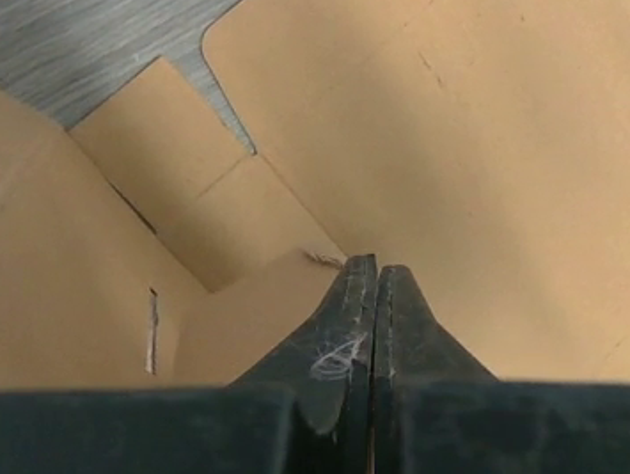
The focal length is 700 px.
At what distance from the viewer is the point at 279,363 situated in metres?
0.090

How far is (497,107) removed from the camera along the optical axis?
0.369 meters

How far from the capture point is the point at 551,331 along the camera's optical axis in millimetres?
417

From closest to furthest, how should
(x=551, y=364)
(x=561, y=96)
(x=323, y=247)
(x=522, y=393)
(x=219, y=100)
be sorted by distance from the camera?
(x=522, y=393) < (x=219, y=100) < (x=323, y=247) < (x=561, y=96) < (x=551, y=364)

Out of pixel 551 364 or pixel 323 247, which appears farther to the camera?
pixel 551 364

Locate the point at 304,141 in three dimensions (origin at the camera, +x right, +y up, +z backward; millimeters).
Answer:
(-5, 47, -337)

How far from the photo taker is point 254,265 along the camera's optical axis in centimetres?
34.2

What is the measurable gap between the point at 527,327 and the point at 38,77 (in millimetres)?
293

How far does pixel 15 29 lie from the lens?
28.5cm

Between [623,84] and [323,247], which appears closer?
[323,247]

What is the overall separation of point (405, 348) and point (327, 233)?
26.0 cm

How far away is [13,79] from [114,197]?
0.063 meters

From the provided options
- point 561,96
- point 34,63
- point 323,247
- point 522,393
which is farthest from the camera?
point 561,96

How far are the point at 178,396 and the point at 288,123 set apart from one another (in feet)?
0.991

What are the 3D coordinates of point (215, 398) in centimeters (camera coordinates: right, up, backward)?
(-0.5, -0.8, -3.6)

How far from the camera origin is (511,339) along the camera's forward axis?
0.408 meters

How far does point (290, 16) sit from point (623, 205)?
0.239 meters

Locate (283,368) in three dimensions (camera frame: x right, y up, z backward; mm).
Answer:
(-4, -16, -88)

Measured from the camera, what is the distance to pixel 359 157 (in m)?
0.348

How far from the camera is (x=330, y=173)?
345 mm

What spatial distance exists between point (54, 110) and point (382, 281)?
0.717 feet

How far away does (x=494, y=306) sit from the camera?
0.398m

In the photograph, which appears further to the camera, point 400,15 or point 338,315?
point 400,15
